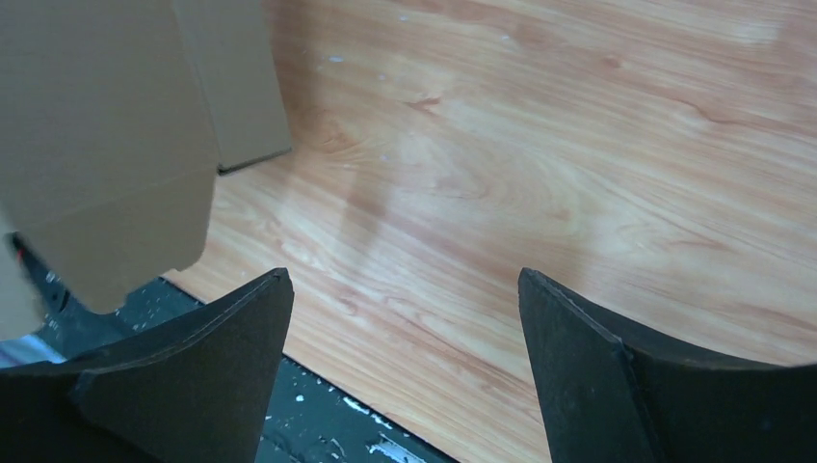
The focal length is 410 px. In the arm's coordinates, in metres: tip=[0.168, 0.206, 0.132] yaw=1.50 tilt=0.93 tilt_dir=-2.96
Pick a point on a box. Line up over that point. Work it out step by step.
Box: at (106, 135)
Where the gripper would land: (457, 258)
Gap right in the picture ~ -0.109 m
Gap up in the picture ~ 0.055 m
Picture right, in the arm's axes = (cos(yaw), sin(yaw)) = (cos(1.50), sin(1.50)) = (0.071, 0.997)
Picture up, in the arm's axes = (-sin(yaw), cos(yaw)) = (-0.997, 0.071)
Move = gap right * picture right + gap up * picture up = -0.109 * (0.071, 0.997) + 0.055 * (-0.997, 0.071) = (-0.063, -0.105) m
Goal = tip + move = (0.168, 0.206) + (-0.063, -0.105) = (0.105, 0.101) m
Distance to move = sqrt((-0.063)**2 + (-0.105)**2) = 0.122 m
Lined up to begin with (within 0.02 m)? 0.122 >= 0.02, so no
